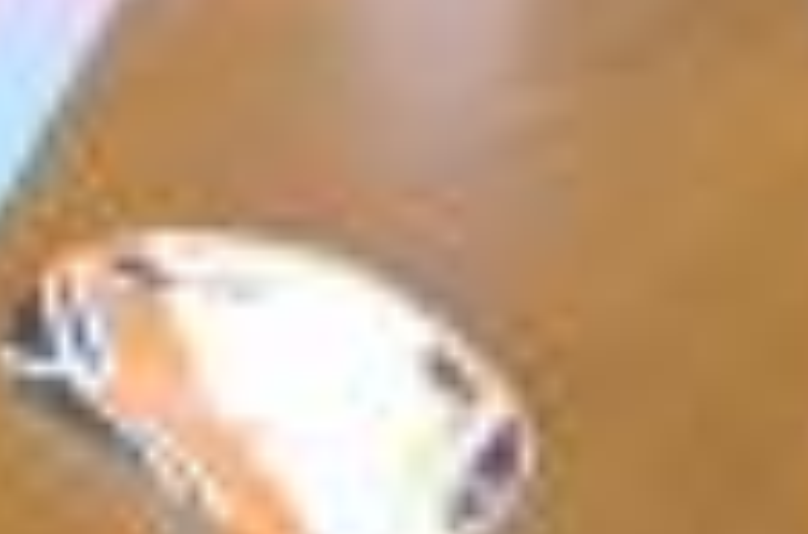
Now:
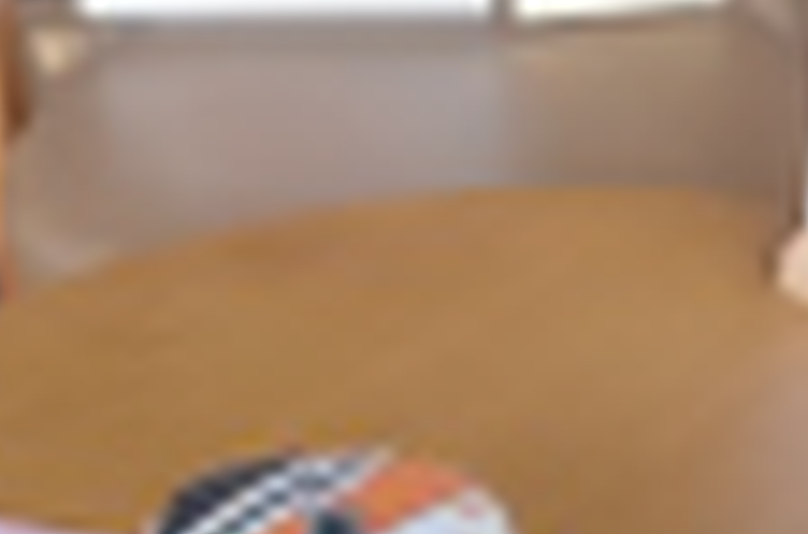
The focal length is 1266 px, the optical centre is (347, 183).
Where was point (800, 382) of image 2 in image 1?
out of view
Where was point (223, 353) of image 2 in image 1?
out of view
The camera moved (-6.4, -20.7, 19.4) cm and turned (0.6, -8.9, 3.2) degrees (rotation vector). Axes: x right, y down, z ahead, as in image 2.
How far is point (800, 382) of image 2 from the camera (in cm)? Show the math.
Same point in image 1: out of view, so can't triangulate
Depth ≈ 39.9 cm
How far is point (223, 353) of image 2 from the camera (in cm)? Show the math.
Same point in image 1: out of view, so can't triangulate
Depth ≈ 43.7 cm
